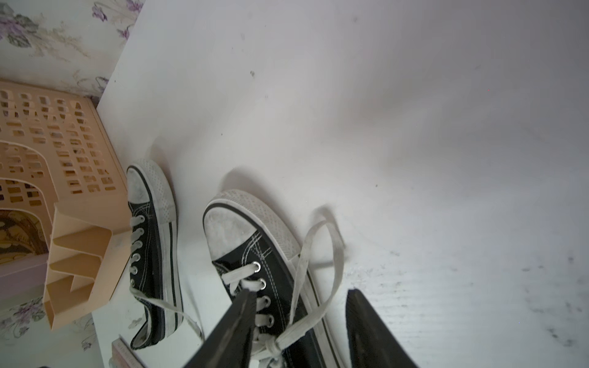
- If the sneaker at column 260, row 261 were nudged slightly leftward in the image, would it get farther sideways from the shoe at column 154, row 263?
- no
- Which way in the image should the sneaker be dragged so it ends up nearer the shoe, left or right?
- left
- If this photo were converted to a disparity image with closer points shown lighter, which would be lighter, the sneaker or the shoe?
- the sneaker
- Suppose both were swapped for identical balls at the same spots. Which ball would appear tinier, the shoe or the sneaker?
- the shoe
